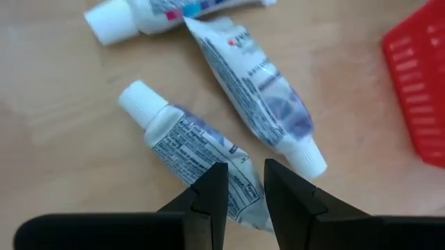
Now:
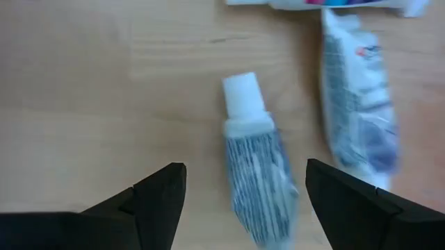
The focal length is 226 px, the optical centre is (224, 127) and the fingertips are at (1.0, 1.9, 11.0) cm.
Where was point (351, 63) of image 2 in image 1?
[228, 54]
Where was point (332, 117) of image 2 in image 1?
[240, 106]
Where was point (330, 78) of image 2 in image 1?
[220, 73]
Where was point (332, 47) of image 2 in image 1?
[206, 46]
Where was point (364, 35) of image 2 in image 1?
[234, 28]
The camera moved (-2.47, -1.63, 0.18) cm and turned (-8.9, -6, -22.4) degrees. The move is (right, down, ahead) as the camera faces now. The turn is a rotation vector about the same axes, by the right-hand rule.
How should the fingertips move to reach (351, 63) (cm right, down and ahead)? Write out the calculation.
In image 1: (228, 54)
Lens distortion: small
Without the rotation = (228, 54) rotated by (8.9, 6, 22.4) degrees = (289, 25)
Parallax in x = 289 - 351 = -62 px
Pixels from centre = 289 - 224 = 65 px
Depth = (focal length * move right - pixels from centre * move ahead) / parallax = (226 * (-2.47) - 65 * 0.18) / (-62) = (-558.22 - 11.7) / (-62) = -569.92 / (-62) = 9.2 cm
Right of the camera = (x - centre x) * depth / focal length = (351 - 224) * 9.2 / 226 = 5.2 cm
Down from the camera = (y - centre y) * depth / focal length = (63 - 127) * 9.2 / 226 = -2.6 cm
Offset = (right, down, depth) - fingertips = (5.2, -2.6, 9.2) - (1.0, 1.9, 11.0) = (4.2, -4.5, -1.8) cm
If I closed now, would that point be between the fingertips? no
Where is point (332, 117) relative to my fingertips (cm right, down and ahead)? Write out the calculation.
In image 1: (240, 106)
Lens distortion: small
Without the rotation = (240, 106) rotated by (8.9, 6, 22.4) degrees = (278, 83)
Parallax in x = 278 - 332 = -54 px
Pixels from centre = 278 - 224 = 54 px
Depth = (focal length * move right - pixels from centre * move ahead) / parallax = (226 * (-2.47) - 54 * 0.18) / (-54) = (-558.22 - 9.72) / (-54) = -567.94 / (-54) = 10.5 cm
Right of the camera = (x - centre x) * depth / focal length = (332 - 224) * 10.5 / 226 = 5.0 cm
Down from the camera = (y - centre y) * depth / focal length = (117 - 127) * 10.5 / 226 = -0.5 cm
Offset = (right, down, depth) - fingertips = (5.0, -0.5, 10.5) - (1.0, 1.9, 11.0) = (4.0, -2.4, -0.5) cm
If I closed now, would that point be between the fingertips? no
